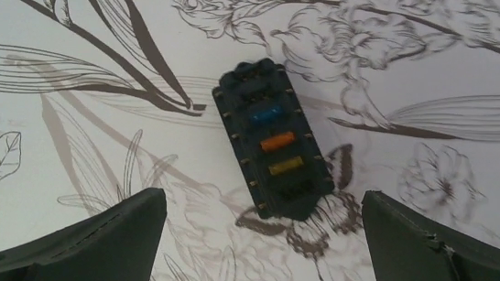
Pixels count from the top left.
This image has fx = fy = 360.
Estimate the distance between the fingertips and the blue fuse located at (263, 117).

74 millimeters

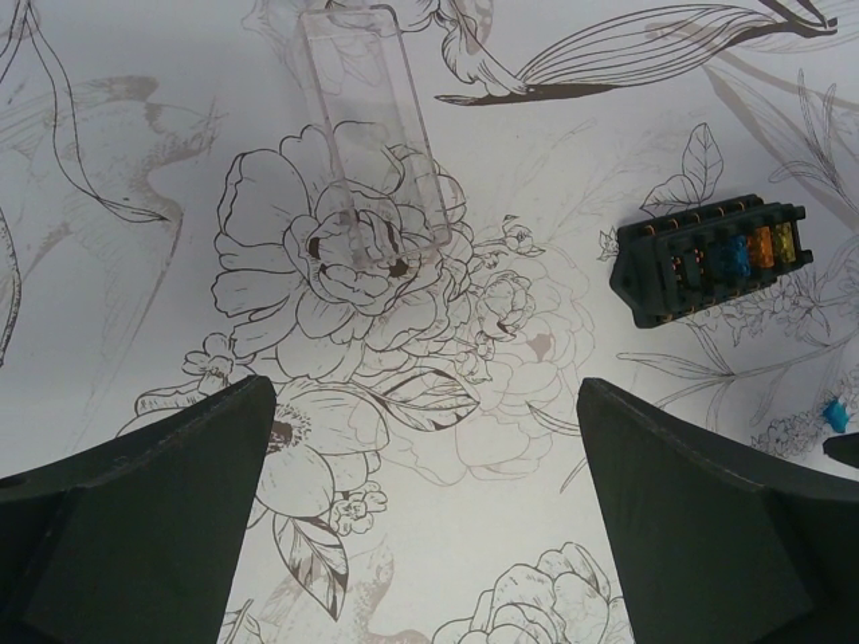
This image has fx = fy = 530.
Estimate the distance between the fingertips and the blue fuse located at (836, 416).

312 millimeters

